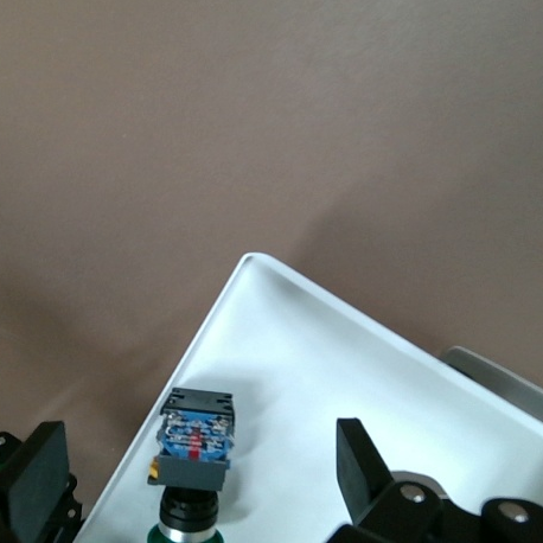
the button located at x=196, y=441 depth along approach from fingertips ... 0.07 meters
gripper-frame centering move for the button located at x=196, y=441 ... left by 0.01 meters, down by 0.04 meters
